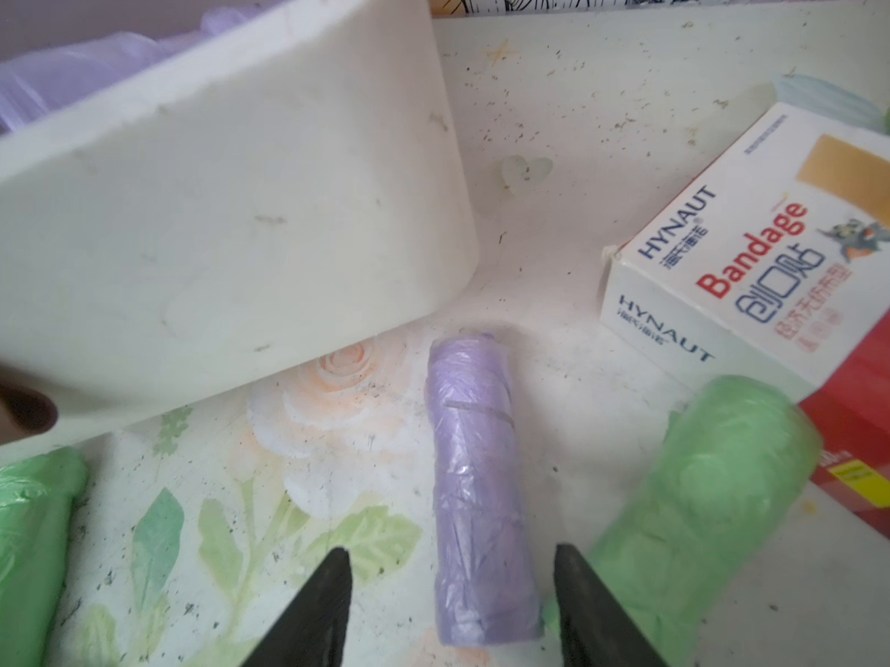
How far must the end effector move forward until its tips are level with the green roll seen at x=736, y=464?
About 2.7 centimeters.
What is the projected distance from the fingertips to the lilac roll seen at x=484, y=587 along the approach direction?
About 1.6 centimeters.
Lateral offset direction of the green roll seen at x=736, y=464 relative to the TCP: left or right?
Right.
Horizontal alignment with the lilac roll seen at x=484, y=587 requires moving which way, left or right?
Right.
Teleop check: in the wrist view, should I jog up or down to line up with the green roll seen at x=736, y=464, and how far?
0.6 centimeters up.
